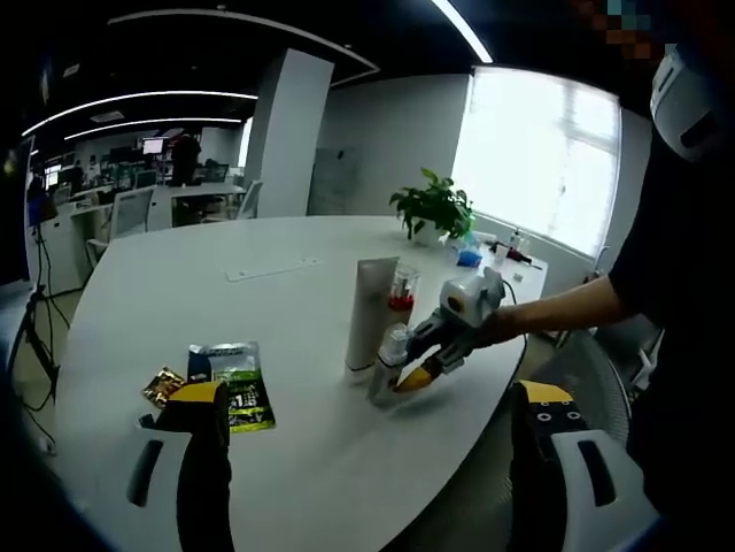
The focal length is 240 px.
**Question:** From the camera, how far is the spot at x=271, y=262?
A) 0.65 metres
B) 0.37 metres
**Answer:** A) 0.65 metres

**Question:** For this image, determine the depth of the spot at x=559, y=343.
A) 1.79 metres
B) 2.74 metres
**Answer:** A) 1.79 metres

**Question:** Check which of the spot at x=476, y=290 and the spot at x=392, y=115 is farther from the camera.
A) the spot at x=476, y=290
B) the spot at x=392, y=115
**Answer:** B) the spot at x=392, y=115

